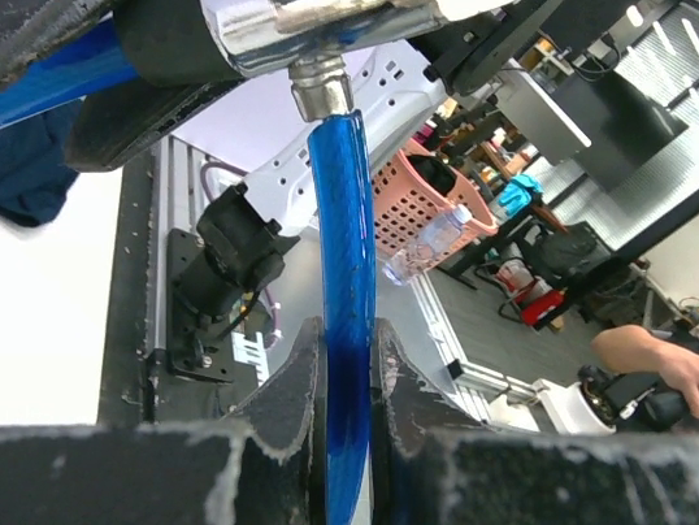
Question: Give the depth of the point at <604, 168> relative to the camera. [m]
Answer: 4.10 meters

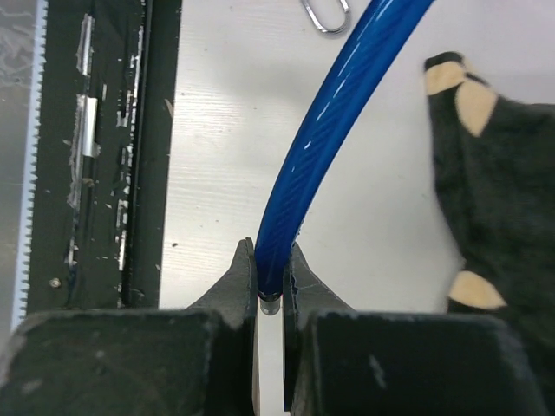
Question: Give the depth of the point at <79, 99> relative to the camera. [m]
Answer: 0.40 meters

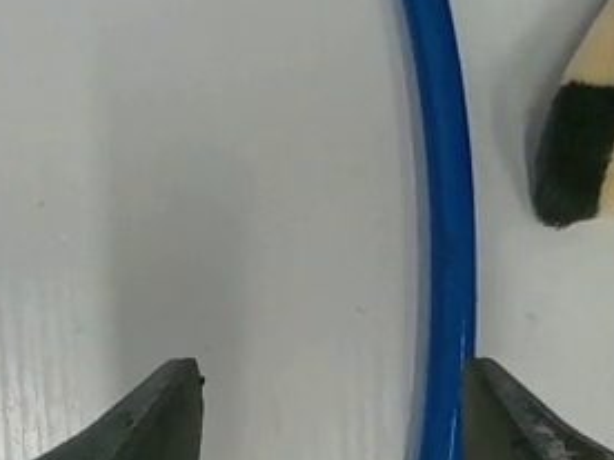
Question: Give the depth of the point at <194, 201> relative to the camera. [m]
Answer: 0.23 meters

